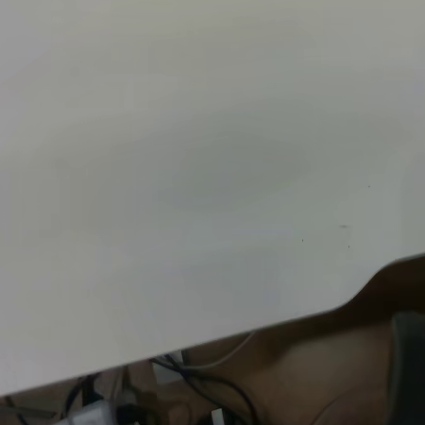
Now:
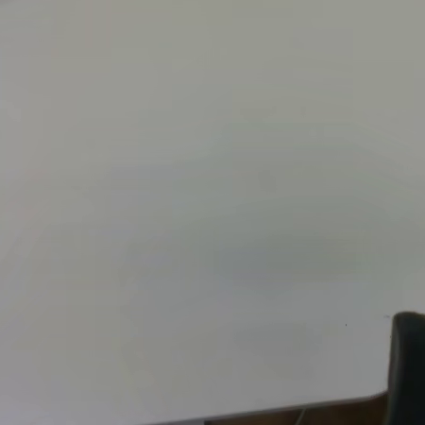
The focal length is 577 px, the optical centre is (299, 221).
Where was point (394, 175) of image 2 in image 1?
[335, 69]
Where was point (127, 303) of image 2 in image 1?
[62, 247]
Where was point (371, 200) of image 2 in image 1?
[313, 101]
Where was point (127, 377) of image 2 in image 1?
[76, 324]
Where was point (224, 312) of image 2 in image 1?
[170, 243]
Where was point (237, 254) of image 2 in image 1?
[175, 179]
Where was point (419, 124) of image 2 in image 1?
[357, 6]
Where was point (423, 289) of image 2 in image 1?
[376, 192]
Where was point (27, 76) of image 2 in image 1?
out of view
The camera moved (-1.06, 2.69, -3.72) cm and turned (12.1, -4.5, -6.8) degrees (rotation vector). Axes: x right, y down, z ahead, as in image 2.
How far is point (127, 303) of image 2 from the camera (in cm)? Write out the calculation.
Same point in image 1: (62, 247)
Lens distortion: small
Without the rotation = (62, 247) rotated by (-12.1, 4.5, 6.8) degrees = (99, 343)
Parallax in y = 343 − 303 = 40 px
Pixels from centre = 343 − 221 = 122 px
Depth = (focal length × move down − pixels from centre × move ahead) ÷ parallax = (577 × 2.69 − 122 × (-3.72)) ÷ 40 = (1552.13 − (-453.84)) ÷ 40 = 2005.97 ÷ 40 = 50.1 cm
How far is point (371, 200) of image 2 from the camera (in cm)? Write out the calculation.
Same point in image 1: (313, 101)
Lens distortion: small
Without the rotation = (313, 101) rotated by (-12.1, 4.5, 6.8) degrees = (365, 229)
Parallax in y = 229 − 200 = 29 px
Pixels from centre = 229 − 221 = 8 px
Depth = (focal length × move down − pixels from centre × move ahead) ÷ parallax = (577 × 2.69 − 8 × (-3.72)) ÷ 29 = (1552.13 − (-29.76)) ÷ 29 = 1581.89 ÷ 29 = 54.5 cm
